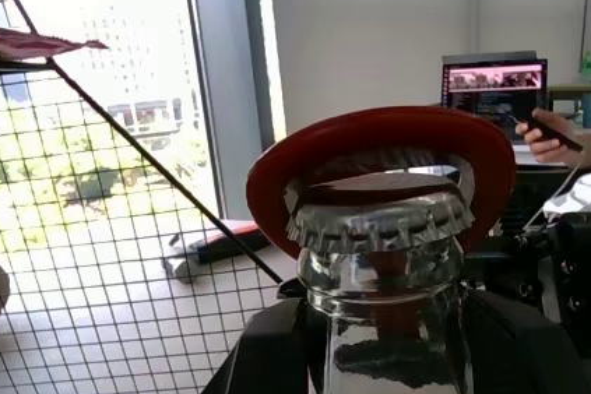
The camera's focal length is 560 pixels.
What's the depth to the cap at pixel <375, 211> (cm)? approximately 8.0 centimetres
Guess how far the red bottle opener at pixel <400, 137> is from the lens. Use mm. approximately 78 millimetres
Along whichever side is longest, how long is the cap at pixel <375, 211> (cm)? approximately 2.8 centimetres
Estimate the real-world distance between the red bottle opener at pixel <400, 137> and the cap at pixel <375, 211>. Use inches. approximately 0.4 inches
